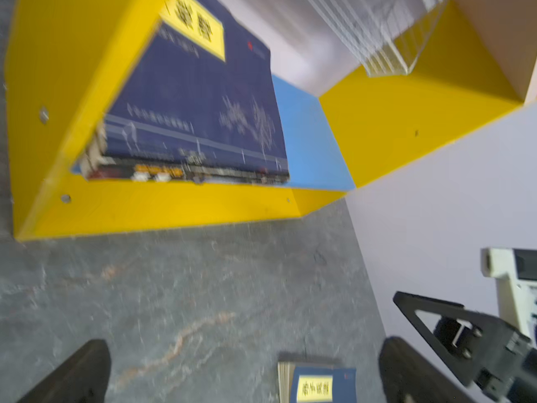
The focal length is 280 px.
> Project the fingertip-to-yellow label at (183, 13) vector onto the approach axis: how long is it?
0.184 meters
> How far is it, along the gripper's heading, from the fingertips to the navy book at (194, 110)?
0.150 meters
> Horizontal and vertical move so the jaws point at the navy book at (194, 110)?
0.031 meters to the left / 0.049 meters up
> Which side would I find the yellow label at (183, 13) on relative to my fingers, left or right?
Left
